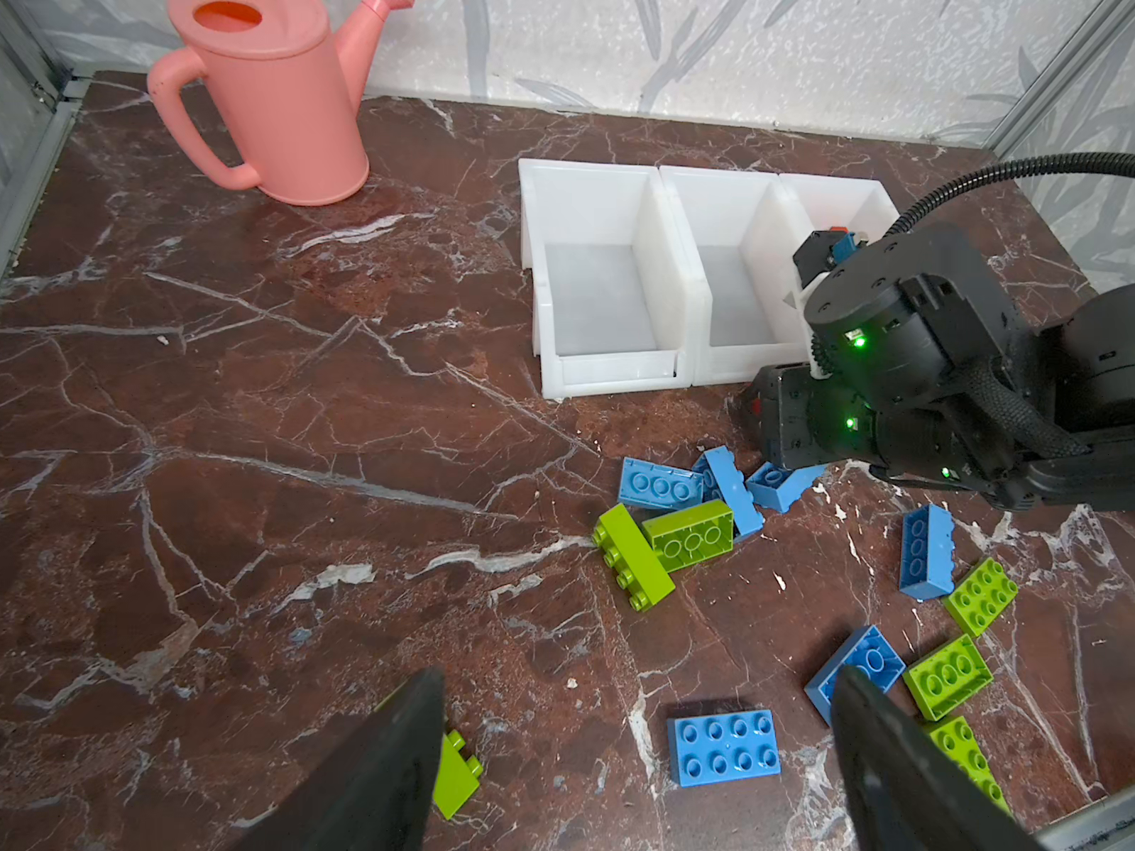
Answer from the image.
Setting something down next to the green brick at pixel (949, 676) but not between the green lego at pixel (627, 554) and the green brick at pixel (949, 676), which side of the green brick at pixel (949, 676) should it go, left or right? Right
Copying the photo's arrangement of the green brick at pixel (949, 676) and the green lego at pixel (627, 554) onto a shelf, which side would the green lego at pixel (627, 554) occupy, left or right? Left
